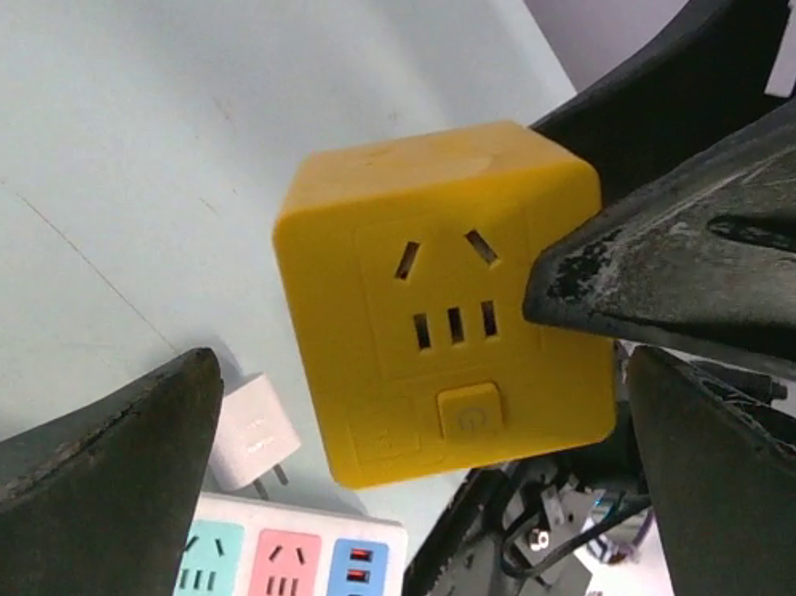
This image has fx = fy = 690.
lateral move to align with the cube at (440, 317) ... right: 0.3 cm
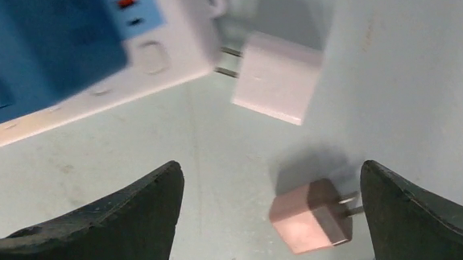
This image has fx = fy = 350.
lateral move to align with the pink plug at (309, 216) ... right: 2.5 cm
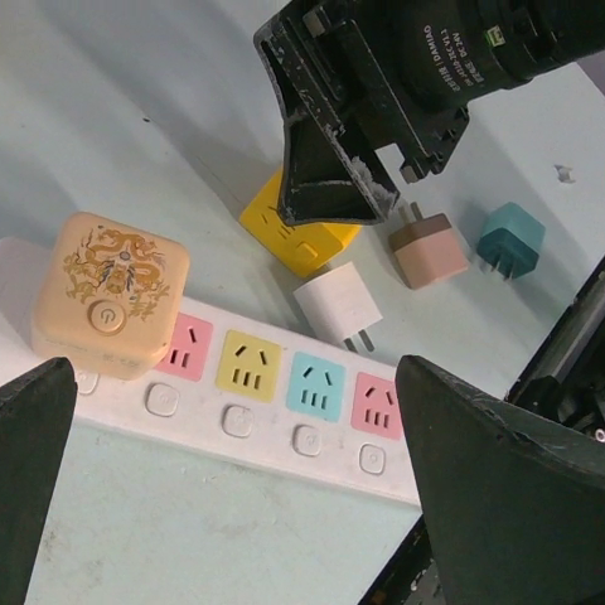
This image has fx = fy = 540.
lateral move to align with the beige cube at (110, 296) ... left: 5.2 cm
